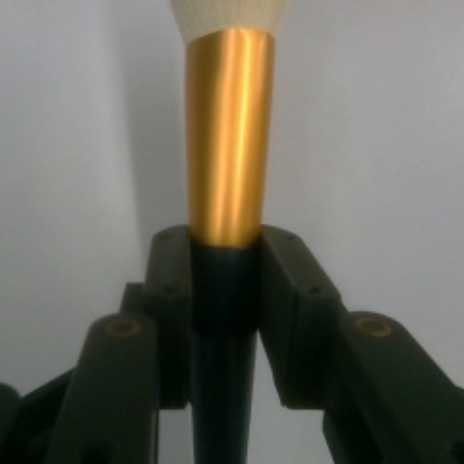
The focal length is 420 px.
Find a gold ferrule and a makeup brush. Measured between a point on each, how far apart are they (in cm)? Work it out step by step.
Gold ferrule: at (231, 57), depth ≈ 8.0 cm
Makeup brush: at (227, 26), depth ≈ 8.0 cm
Gap across the image ≈ 0.6 cm
Depth gap = 8.0 - 8.0 = 0.0 cm
Total distance = √(gap across the image² + depth gap²) = √(0.6² + 0.0²) = 0.6 cm
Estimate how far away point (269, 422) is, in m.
0.15
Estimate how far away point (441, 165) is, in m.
0.16
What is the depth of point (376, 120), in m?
0.16
